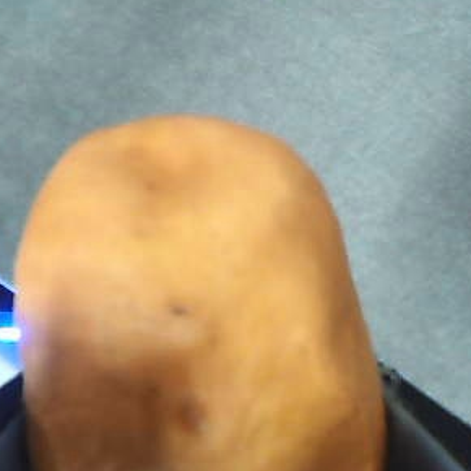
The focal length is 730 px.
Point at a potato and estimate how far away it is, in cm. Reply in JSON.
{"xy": [194, 372], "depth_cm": 8.8}
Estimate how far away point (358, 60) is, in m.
0.312
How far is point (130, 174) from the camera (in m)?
0.100
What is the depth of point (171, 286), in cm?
9.0
